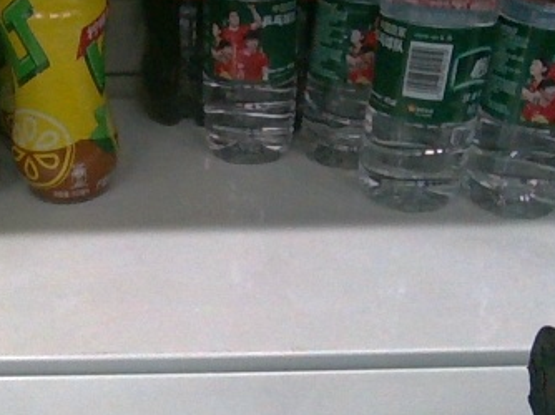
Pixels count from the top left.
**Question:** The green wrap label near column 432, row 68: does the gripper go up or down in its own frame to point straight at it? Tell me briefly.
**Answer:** Go down.

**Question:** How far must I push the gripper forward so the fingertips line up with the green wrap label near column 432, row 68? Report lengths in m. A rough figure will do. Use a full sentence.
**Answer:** Only counting the approach direction, the green wrap label near column 432, row 68 is forward of the fingertip plane by 0.28 metres.

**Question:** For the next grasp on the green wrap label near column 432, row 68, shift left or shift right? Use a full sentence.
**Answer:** For alignment with the green wrap label near column 432, row 68, the direction of travel is right.

